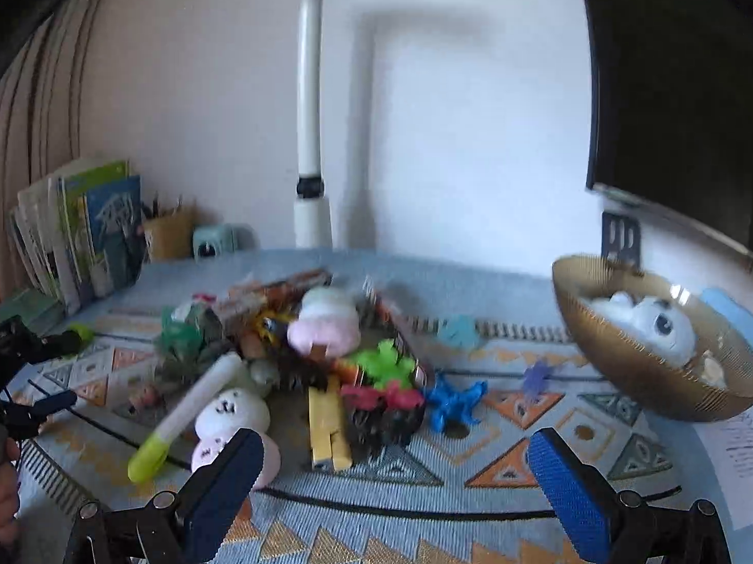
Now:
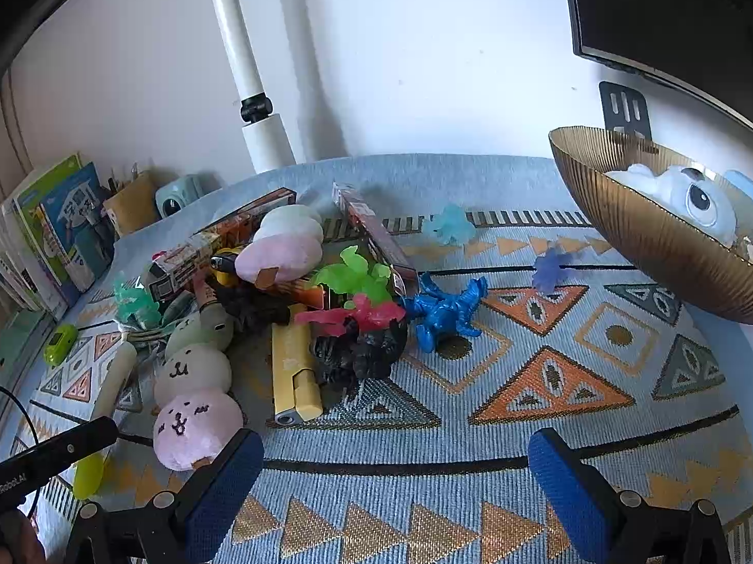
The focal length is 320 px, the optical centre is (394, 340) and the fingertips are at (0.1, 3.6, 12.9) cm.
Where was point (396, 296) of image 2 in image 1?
[417, 385]
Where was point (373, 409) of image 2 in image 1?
[392, 468]
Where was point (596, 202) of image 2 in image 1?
[580, 329]
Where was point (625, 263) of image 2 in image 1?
[597, 376]
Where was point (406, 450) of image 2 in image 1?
[416, 500]
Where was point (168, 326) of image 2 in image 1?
[204, 364]
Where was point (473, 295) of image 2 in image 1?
[476, 393]
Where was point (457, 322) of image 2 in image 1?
[462, 412]
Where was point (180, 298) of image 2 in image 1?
[220, 343]
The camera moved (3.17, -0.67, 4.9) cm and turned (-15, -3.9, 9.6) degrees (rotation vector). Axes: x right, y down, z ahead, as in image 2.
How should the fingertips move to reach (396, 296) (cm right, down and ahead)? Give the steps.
Same point in image 1: (417, 385)
Lens distortion: small
With the camera's turn undone = (417, 385) rotated by (15, 3.9, -9.6) degrees = (439, 295)
Disparity in x = 439 - 396 = 43 px
Pixels from centre = 439 - 394 = 45 px
Depth = (focal length · move right - pixels from centre · move ahead) / disparity = (320 · 3.17 - 45 · 4.9) / 43 = (1014.4 - 220.5) / 43 = 793.9 / 43 = 18.5 cm
Right of the camera = (x - centre x) · depth / focal length = (396 - 394) · 18.5 / 320 = 0.1 cm
Down from the camera = (y - centre y) · depth / focal length = (296 - 340) · 18.5 / 320 = -2.5 cm
Offset = (right, down, depth) - fingertips = (0.1, -2.5, 18.5) - (0.1, 3.6, 12.9) = (0.0, -6.1, 5.6) cm
Between the fingers? no
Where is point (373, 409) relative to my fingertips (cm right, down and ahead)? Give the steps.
Same point in image 1: (392, 468)
Lens distortion: small
With the camera's turn undone = (392, 468) rotated by (15, 3.9, -9.6) degrees = (427, 376)
Disparity in x = 427 - 373 = 54 px
Pixels from centre = 427 - 394 = 33 px
Depth = (focal length · move right - pixels from centre · move ahead) / disparity = (320 · 3.17 - 33 · 4.9) / 54 = (1014.4 - 161.7) / 54 = 852.7 / 54 = 15.8 cm
Right of the camera = (x - centre x) · depth / focal length = (373 - 394) · 15.8 / 320 = -1.0 cm
Down from the camera = (y - centre y) · depth / focal length = (409 - 340) · 15.8 / 320 = 3.4 cm
Offset = (right, down, depth) - fingertips = (-1.0, 3.4, 15.8) - (0.1, 3.6, 12.9) = (-1.1, -0.2, 2.9) cm
Between the fingers? no
